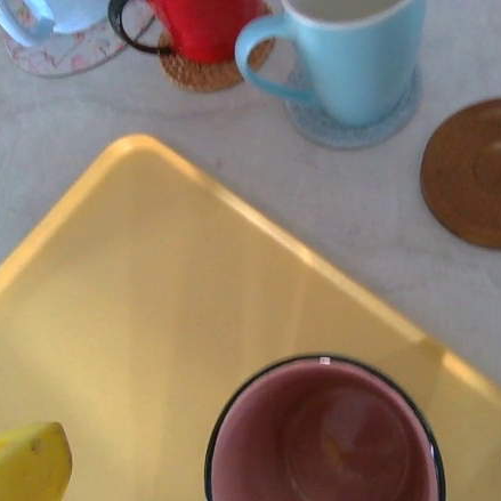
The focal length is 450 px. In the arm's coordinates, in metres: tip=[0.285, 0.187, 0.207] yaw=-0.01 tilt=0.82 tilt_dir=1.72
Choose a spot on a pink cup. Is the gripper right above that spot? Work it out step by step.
Pink cup: at (324, 459)
Going straight down, the gripper lands at: (342, 440)
Offset right in the picture ~ -0.011 m
Offset up in the picture ~ -0.011 m
Picture right, in the arm's axes = (cos(yaw), sin(yaw)) = (cos(-0.01), sin(-0.01)) = (1.000, -0.010)
Picture up, in the arm's axes = (-sin(yaw), cos(yaw)) = (0.010, 1.000)
Move = offset right * picture right + offset up * picture up = -0.011 * (1.000, -0.010) + (-0.011) * (0.010, 1.000) = (-0.011, -0.011) m
New position = tip + move = (0.285, 0.187) + (-0.011, -0.011) = (0.274, 0.176) m
Length of the move = sqrt((-0.011)**2 + (-0.011)**2) = 0.016 m
Lined up (within 0.02 m)? 0.016 < 0.02, so yes
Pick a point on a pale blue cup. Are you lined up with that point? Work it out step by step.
Pale blue cup: at (357, 46)
Going straight down, the gripper lands at: (342, 440)
Offset right in the picture ~ 0.026 m
Offset up in the picture ~ 0.198 m
Picture right, in the arm's axes = (cos(yaw), sin(yaw)) = (cos(-0.01), sin(-0.01)) = (1.000, -0.010)
Picture up, in the arm's axes = (-sin(yaw), cos(yaw)) = (0.010, 1.000)
Move = offset right * picture right + offset up * picture up = 0.026 * (1.000, -0.010) + 0.198 * (0.010, 1.000) = (0.028, 0.198) m
New position = tip + move = (0.285, 0.187) + (0.028, 0.198) = (0.313, 0.385) m
Length of the move = sqrt(0.028**2 + 0.198**2) = 0.200 m
Lined up (within 0.02 m)? 0.200 >= 0.02, so no
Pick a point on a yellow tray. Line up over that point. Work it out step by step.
Yellow tray: at (154, 290)
Going straight down, the gripper lands at: (342, 440)
Offset right in the picture ~ -0.130 m
Offset up in the picture ~ 0.104 m
Picture right, in the arm's axes = (cos(yaw), sin(yaw)) = (cos(-0.01), sin(-0.01)) = (1.000, -0.010)
Picture up, in the arm's axes = (-sin(yaw), cos(yaw)) = (0.010, 1.000)
Move = offset right * picture right + offset up * picture up = -0.130 * (1.000, -0.010) + 0.104 * (0.010, 1.000) = (-0.129, 0.105) m
New position = tip + move = (0.285, 0.187) + (-0.129, 0.105) = (0.156, 0.292) m
Length of the move = sqrt((-0.129)**2 + 0.105**2) = 0.166 m
Already lined up (within 0.02 m)? 0.166 >= 0.02, so no
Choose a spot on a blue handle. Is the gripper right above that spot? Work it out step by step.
Blue handle: at (266, 27)
Going straight down, the gripper lands at: (342, 440)
Offset right in the picture ~ -0.024 m
Offset up in the picture ~ 0.220 m
Picture right, in the arm's axes = (cos(yaw), sin(yaw)) = (cos(-0.01), sin(-0.01)) = (1.000, -0.010)
Picture up, in the arm's axes = (-sin(yaw), cos(yaw)) = (0.010, 1.000)
Move = offset right * picture right + offset up * picture up = -0.024 * (1.000, -0.010) + 0.220 * (0.010, 1.000) = (-0.022, 0.220) m
New position = tip + move = (0.285, 0.187) + (-0.022, 0.220) = (0.263, 0.407) m
Length of the move = sqrt((-0.022)**2 + 0.220**2) = 0.221 m
Lined up (within 0.02 m)? 0.221 >= 0.02, so no
